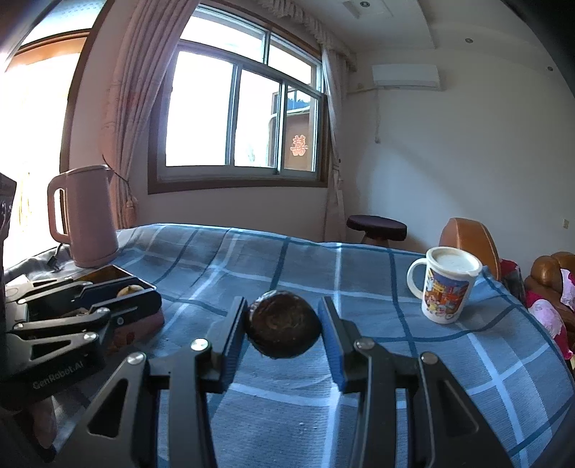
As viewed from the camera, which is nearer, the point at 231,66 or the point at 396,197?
the point at 231,66

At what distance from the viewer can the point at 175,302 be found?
0.957 ft

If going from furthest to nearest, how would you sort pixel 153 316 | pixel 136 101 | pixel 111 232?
1. pixel 136 101
2. pixel 111 232
3. pixel 153 316

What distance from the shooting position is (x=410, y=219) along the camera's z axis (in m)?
2.104

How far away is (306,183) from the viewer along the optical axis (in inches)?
83.71

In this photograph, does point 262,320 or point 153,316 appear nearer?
point 262,320

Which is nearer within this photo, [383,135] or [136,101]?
[136,101]

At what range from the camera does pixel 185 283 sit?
34.9cm

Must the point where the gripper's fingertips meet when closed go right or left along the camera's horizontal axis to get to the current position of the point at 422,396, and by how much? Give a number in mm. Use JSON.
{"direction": "right", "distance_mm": 46}

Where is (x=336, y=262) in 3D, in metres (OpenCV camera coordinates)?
(0.101, 0.028, 0.385)

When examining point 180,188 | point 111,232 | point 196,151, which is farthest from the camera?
point 196,151

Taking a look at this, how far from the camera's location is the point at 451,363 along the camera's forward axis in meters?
0.177

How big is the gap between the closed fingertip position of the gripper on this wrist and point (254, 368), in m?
0.115

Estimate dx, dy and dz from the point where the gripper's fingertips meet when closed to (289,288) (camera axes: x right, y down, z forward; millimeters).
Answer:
(13, 32, 221)

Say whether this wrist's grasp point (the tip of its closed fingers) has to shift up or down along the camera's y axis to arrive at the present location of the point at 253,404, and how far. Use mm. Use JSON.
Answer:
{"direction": "down", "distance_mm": 101}

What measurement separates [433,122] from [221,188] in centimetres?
221.4

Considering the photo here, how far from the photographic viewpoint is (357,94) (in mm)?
2112

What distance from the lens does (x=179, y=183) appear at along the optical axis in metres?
1.203

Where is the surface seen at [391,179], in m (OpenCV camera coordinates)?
(1.240, -0.752, 2.159)

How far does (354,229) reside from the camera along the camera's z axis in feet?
6.633

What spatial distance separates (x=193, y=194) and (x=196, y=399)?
1.405 metres

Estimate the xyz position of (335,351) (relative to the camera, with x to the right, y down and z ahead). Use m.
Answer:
(0.022, 0.043, 0.080)

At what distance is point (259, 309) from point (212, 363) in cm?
4.2

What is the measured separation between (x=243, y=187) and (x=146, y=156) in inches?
29.88

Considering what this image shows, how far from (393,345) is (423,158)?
235.9cm

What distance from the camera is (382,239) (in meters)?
1.924

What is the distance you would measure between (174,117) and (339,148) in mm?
1764
